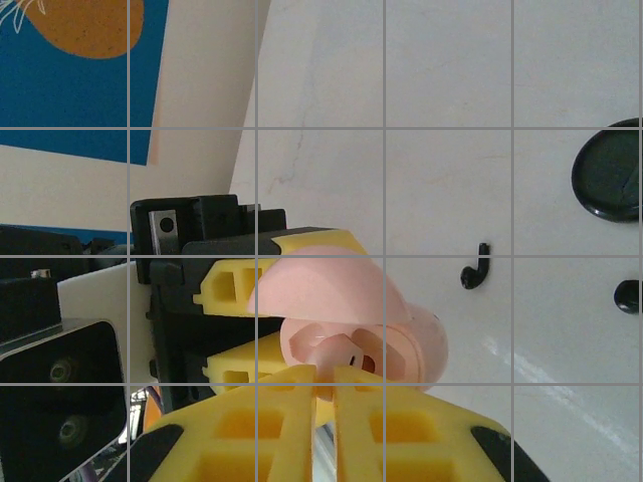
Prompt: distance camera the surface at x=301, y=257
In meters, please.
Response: 0.098

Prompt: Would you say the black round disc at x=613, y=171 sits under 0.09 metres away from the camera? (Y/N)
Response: N

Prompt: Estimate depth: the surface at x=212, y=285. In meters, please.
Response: 0.136

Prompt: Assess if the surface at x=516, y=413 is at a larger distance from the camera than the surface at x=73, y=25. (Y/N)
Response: N

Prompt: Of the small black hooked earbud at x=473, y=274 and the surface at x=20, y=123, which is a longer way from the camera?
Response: surface at x=20, y=123

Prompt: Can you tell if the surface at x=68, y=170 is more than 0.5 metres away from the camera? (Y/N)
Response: Y

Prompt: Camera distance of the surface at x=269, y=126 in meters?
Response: 0.555

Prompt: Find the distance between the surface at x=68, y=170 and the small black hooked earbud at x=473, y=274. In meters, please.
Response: 0.613

